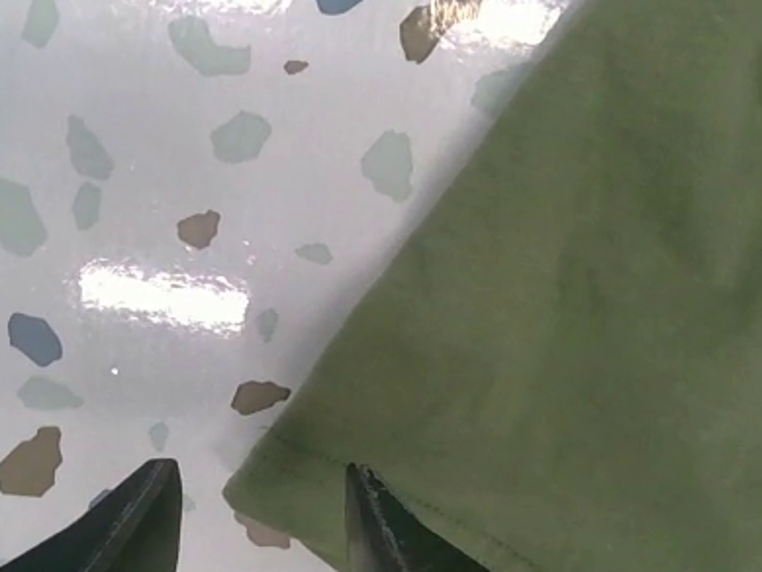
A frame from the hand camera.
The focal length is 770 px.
Input: Which way to the olive cloth at (627,369) from the tool tip, left or right? Answer in JSON.
Output: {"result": "right"}
Input: Looking at this photo, what's the depth of the olive cloth at (627,369) in centimetres? Answer in JSON.
Output: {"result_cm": 18.3}
